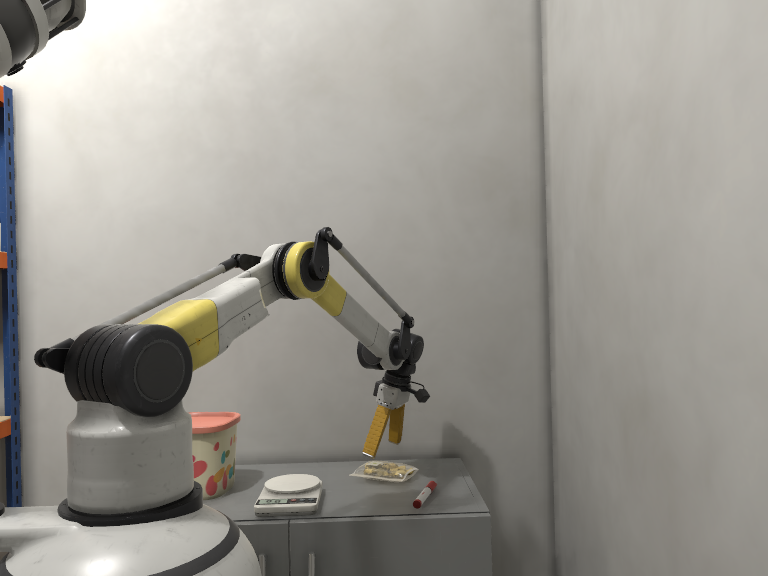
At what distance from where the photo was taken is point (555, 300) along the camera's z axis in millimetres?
1597

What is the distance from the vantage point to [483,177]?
1.656 m

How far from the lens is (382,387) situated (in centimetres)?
144.0

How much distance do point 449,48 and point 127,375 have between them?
1.273 m

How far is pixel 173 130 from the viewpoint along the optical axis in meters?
1.637

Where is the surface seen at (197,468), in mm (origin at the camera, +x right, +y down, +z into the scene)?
(-404, 391, 1339)

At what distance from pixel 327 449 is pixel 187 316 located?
2.901ft

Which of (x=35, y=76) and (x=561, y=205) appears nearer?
(x=561, y=205)

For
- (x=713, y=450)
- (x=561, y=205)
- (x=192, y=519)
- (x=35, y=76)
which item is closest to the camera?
(x=192, y=519)

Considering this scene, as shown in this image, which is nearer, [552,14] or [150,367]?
[150,367]

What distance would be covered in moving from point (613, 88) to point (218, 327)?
34.06 inches

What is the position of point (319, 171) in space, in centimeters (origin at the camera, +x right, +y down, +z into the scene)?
(-17.2, -31.0, 164.6)

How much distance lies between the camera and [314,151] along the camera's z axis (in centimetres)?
164.6

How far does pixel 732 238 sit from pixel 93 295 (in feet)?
4.835

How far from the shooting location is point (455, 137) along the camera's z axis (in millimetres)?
1655

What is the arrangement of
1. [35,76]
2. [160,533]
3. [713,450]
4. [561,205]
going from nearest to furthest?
[160,533] → [713,450] → [561,205] → [35,76]

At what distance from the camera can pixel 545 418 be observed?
165.6 cm

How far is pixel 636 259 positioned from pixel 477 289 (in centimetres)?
58.4

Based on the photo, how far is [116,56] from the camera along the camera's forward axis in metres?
1.635

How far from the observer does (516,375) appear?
5.431ft

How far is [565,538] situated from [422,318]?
0.663 metres

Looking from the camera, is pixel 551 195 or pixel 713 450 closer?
pixel 713 450

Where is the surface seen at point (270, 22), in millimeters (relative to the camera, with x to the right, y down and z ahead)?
(-302, -707, 1645)
